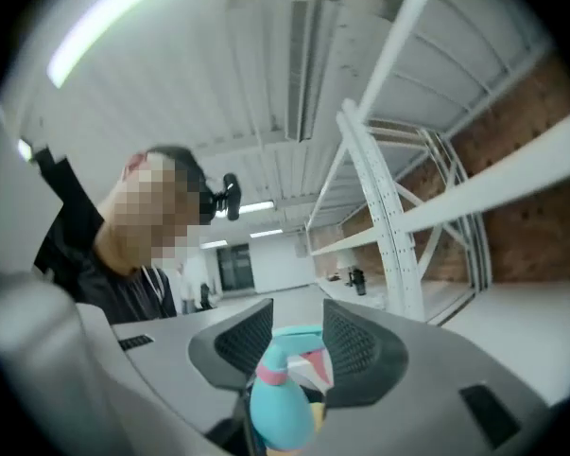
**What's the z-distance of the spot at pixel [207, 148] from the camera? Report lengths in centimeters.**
approximately 163.0 centimeters

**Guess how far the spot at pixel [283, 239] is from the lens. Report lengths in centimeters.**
approximately 697.0 centimeters

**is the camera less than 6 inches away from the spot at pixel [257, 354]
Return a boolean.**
true

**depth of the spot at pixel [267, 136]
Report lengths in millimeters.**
approximately 1609 millimeters

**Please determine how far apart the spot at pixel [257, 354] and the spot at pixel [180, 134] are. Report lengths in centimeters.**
approximately 216.4 centimeters

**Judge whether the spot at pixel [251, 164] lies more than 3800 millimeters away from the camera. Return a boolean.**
false

